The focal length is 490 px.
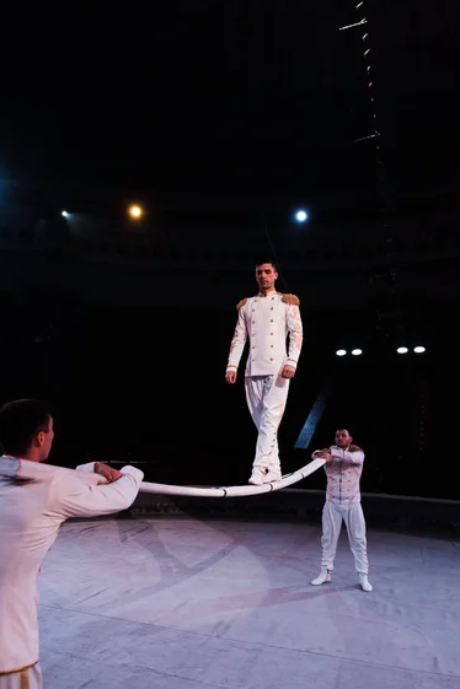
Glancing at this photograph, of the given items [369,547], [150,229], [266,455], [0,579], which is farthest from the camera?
[150,229]

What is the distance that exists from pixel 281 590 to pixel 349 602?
102 cm

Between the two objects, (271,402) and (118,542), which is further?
(118,542)

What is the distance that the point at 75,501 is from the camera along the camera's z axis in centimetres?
227

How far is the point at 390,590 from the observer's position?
714 centimetres

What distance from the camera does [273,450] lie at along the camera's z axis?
5215 mm

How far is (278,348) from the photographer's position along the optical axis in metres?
5.31

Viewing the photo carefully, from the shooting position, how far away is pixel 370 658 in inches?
194

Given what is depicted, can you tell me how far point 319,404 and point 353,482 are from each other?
856 centimetres

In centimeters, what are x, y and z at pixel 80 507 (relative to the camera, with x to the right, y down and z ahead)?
(-70, 76, 228)

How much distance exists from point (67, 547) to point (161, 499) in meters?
3.65

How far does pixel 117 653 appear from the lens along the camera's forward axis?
5011mm

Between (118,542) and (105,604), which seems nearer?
(105,604)

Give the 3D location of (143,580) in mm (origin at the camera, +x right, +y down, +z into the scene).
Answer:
(-1338, 3642, 7570)

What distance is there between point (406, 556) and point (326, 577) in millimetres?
2298

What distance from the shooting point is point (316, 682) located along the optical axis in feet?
14.6

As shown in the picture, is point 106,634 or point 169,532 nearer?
point 106,634

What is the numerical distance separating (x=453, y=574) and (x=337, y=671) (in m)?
4.19

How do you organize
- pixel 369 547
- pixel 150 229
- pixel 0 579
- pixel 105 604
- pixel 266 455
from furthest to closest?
pixel 150 229, pixel 369 547, pixel 105 604, pixel 266 455, pixel 0 579

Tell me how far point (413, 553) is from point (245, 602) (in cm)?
413

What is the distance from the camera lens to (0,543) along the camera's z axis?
220 cm

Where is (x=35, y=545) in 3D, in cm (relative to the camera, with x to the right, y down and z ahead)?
(-90, 93, 226)

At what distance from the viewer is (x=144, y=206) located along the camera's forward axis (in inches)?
640
